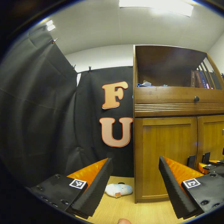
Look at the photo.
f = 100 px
The direct distance between the round knob located at (196, 99) and the wooden shoe cabinet located at (168, 146) works out to 0.26 m.
The camera sees the wooden shoe cabinet located at (168, 146) at a depth of 0.34 m.
The distance between the lens and the round knob located at (196, 99) is 0.31 m.
distance from the surface at (122, 47) to the surface at (173, 139) is roughly 2.36 m
Of the surface at (129, 147) and the surface at (112, 97), the camera is closer to the surface at (129, 147).
The vector from the surface at (83, 165) to the surface at (190, 147) has a length of 0.94 m.
Comparing how far the surface at (118, 83) and the surface at (190, 147) are from the camera, the nearer is the surface at (190, 147).
In this image, the depth of the surface at (83, 165) is roughly 0.85 m.
